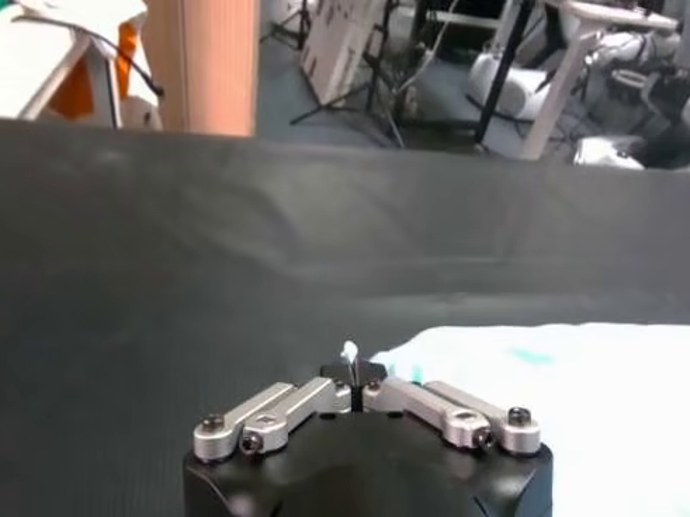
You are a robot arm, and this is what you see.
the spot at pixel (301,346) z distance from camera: 245 millimetres
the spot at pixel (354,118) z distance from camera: 2398 millimetres
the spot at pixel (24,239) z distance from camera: 267 millimetres
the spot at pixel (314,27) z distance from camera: 2685 millimetres
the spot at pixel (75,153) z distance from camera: 340 millimetres
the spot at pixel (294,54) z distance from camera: 3062 millimetres
